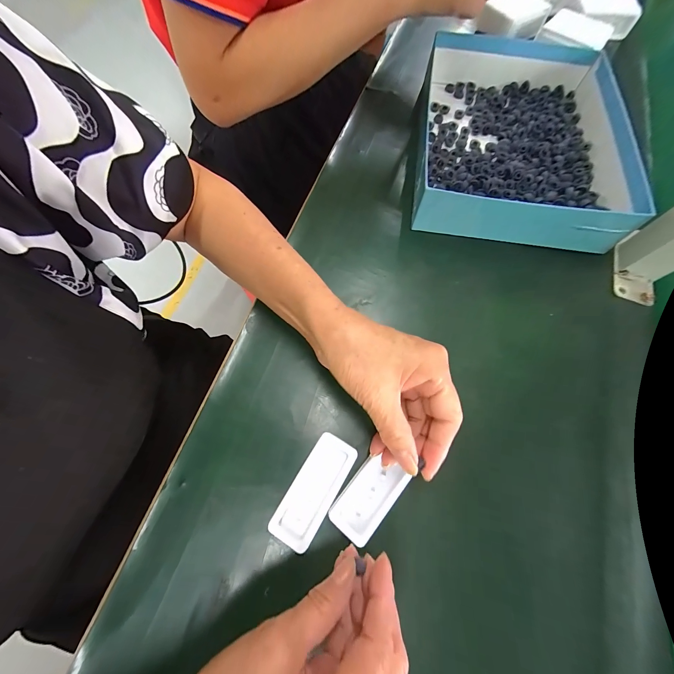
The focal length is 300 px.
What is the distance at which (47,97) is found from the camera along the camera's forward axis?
158 millimetres

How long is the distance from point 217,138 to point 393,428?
1.704ft

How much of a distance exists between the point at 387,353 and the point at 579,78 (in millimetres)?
521

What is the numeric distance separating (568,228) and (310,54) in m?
0.32

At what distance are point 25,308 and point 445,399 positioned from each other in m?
0.24

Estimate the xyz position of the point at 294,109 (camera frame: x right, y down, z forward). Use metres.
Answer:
(-0.065, -0.346, 0.448)

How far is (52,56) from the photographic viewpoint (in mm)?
162

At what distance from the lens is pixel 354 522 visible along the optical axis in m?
0.23

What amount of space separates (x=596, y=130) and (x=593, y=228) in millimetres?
187

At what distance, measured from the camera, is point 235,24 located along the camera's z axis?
27.6 centimetres

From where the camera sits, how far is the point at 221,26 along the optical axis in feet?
0.91

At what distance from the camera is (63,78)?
16.7 cm

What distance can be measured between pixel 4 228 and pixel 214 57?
0.27m

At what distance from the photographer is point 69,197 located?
0.16 metres

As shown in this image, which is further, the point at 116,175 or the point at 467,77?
the point at 467,77

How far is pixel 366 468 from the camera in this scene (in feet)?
0.81

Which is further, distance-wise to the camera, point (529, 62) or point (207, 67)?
point (529, 62)

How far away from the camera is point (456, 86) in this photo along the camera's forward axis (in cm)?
43.7

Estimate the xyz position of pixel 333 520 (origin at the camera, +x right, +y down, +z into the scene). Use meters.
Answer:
(-0.003, 0.145, 0.235)

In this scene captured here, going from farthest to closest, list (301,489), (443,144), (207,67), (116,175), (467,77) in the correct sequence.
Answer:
(467,77)
(443,144)
(207,67)
(301,489)
(116,175)

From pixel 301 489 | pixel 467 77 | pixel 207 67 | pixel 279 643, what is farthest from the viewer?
pixel 467 77

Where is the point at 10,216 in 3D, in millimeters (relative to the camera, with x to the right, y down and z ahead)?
(-153, -57, 139)

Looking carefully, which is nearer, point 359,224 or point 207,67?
point 207,67
